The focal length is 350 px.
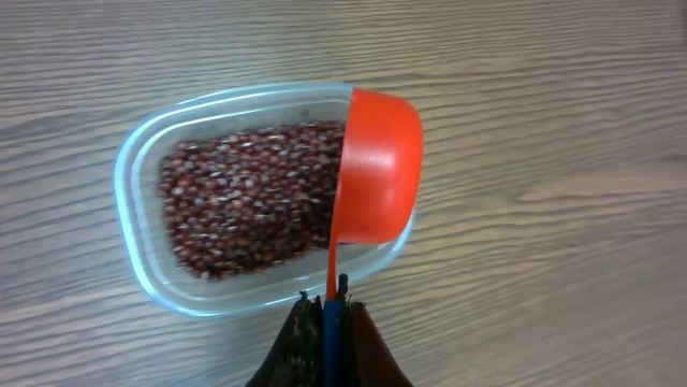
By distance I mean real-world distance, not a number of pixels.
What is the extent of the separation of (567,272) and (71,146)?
0.424m

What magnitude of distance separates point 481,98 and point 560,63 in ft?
0.328

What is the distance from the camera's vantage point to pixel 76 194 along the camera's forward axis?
230 millimetres

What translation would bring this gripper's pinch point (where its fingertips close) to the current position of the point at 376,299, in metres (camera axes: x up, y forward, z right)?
(-0.052, 0.187, 0.029)

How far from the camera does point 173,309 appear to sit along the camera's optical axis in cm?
17.6

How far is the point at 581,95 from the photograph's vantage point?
34.2cm

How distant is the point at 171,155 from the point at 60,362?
0.156 metres

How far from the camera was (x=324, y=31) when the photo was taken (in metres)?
0.276

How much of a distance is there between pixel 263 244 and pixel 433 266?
0.486ft

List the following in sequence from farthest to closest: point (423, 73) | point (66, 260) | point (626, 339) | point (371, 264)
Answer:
point (626, 339) > point (423, 73) > point (66, 260) > point (371, 264)

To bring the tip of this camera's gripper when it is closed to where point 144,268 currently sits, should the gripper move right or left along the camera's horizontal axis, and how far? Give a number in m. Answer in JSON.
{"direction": "left", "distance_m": 0.098}

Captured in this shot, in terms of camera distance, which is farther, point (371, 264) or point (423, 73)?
point (423, 73)

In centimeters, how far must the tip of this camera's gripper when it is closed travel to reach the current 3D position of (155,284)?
12.4

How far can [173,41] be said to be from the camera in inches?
9.75

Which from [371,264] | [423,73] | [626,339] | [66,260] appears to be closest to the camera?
[371,264]

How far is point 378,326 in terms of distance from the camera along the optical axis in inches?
11.09

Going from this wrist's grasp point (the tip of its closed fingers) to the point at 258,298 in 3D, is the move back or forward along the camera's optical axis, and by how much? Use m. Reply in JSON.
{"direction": "forward", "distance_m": 0.101}

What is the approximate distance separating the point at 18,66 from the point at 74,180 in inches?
3.15

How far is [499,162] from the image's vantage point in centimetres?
31.5

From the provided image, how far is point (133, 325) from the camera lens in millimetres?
237

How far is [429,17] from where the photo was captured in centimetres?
30.1

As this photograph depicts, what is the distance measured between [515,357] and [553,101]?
24.2 cm

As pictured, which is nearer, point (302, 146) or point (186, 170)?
point (186, 170)

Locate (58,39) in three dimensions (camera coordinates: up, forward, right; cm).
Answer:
(10.2, 23.0, -18.8)

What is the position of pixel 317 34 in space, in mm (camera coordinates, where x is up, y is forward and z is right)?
(124, 275, -19)

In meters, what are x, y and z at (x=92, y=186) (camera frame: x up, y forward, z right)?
(0.004, 0.233, -0.167)

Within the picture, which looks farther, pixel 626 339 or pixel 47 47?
pixel 626 339
